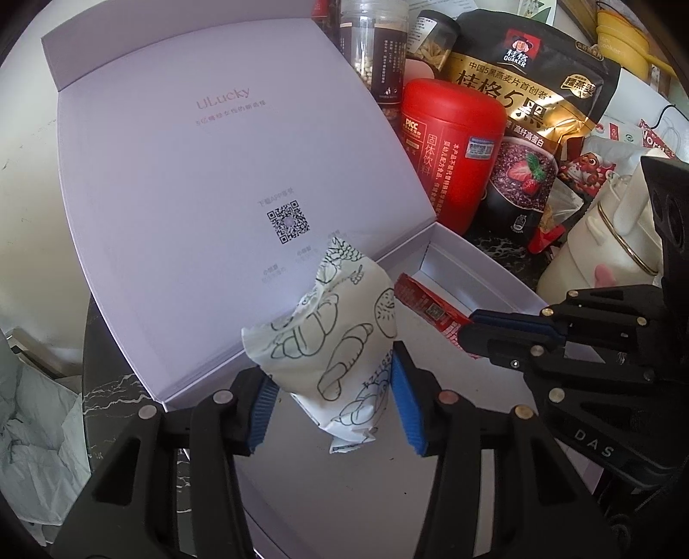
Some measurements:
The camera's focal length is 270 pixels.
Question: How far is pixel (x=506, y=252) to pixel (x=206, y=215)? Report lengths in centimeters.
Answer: 29.6

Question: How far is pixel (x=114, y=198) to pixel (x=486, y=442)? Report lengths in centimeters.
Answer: 18.9

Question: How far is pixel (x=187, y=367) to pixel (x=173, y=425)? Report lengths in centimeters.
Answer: 5.2

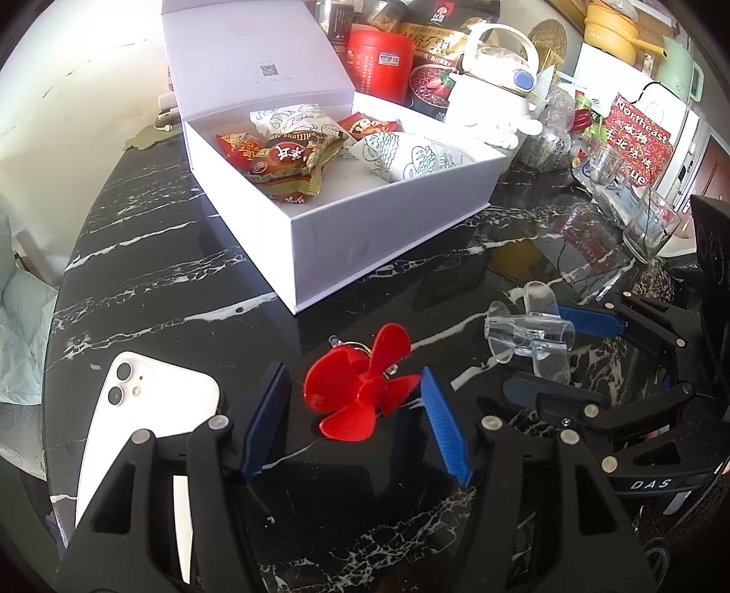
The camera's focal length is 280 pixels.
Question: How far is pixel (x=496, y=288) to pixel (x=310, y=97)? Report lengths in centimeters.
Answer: 29.1

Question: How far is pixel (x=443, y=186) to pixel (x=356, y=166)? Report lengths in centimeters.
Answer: 11.9

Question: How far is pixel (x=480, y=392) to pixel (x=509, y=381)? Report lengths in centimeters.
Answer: 2.0

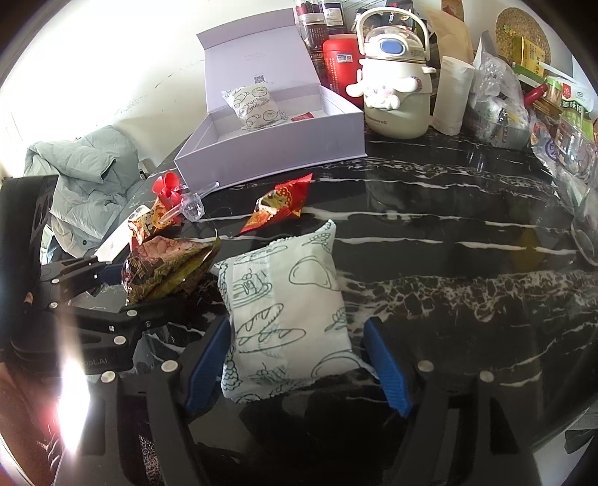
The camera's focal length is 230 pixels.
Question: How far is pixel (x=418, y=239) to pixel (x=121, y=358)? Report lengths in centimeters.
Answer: 21.6

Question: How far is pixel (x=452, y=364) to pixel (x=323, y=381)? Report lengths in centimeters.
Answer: 8.1

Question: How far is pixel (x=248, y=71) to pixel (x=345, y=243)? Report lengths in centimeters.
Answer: 42.7

